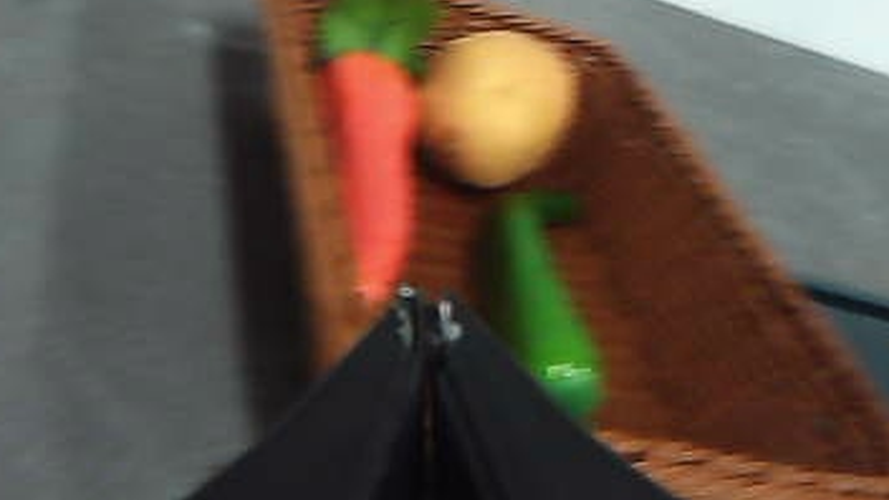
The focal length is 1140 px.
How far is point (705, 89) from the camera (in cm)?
77.3
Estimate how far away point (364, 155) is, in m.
0.415
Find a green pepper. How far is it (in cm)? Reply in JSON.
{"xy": [541, 301], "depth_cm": 37.9}
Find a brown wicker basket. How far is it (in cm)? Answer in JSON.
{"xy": [713, 463], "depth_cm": 30.9}
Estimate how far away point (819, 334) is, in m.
0.398
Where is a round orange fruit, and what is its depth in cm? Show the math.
Pixel: (498, 107)
Opposite edges: (500, 31), (500, 185)
Apparent size = 185 - 31 = 154 px
True size ~ 6.7 cm
Depth = focal length * true size / apparent size = 1140 * 6.7 / 154 = 49.6 cm
